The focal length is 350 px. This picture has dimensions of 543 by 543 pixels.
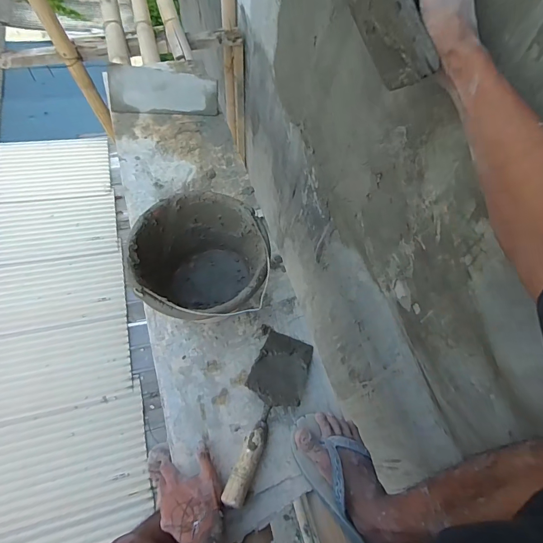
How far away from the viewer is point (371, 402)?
3.034ft

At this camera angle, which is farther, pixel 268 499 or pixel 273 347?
pixel 273 347

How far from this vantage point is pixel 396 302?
69.4cm

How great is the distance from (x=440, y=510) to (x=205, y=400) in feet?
1.24

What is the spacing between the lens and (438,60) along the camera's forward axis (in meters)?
0.35

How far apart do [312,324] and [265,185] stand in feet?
2.02

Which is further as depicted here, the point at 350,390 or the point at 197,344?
the point at 350,390

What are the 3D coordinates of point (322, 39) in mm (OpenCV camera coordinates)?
(109, -494, 743)

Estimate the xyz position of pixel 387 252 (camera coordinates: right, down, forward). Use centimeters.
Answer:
(22.8, -3.7, 68.5)

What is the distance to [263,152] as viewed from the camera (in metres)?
1.43

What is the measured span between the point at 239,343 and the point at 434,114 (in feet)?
1.62

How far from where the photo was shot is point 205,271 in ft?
2.42

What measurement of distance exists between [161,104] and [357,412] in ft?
3.44

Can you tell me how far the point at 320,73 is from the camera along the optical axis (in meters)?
0.79

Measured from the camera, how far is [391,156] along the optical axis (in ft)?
1.97

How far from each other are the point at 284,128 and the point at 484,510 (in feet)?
3.44

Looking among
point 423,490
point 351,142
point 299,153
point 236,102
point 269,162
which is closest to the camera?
point 423,490

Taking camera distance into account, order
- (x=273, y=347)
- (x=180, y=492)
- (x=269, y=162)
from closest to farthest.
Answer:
(x=180, y=492), (x=273, y=347), (x=269, y=162)

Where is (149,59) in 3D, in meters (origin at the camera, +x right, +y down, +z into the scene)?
(-0.391, -0.678, 1.116)

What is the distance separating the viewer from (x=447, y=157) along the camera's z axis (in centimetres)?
48.0

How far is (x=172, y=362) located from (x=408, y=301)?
1.485 ft

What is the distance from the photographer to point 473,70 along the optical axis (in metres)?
0.34
